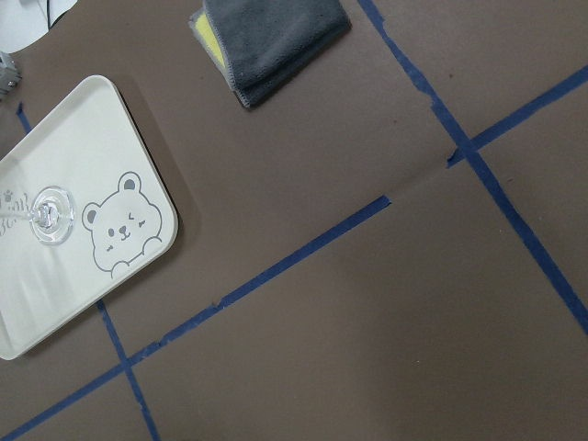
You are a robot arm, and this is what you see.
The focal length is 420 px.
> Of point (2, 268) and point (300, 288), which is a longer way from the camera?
Comparing point (2, 268) with point (300, 288), the object at greater depth is point (2, 268).
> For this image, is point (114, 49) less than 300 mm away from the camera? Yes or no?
No.
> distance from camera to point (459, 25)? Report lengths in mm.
Seen from the camera, point (459, 25) lies at a depth of 339 mm.
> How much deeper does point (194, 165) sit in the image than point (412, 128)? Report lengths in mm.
Relative to the camera, point (194, 165) is deeper than point (412, 128) by 80 mm.
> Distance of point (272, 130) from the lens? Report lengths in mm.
The depth of point (272, 130) is 398 mm.
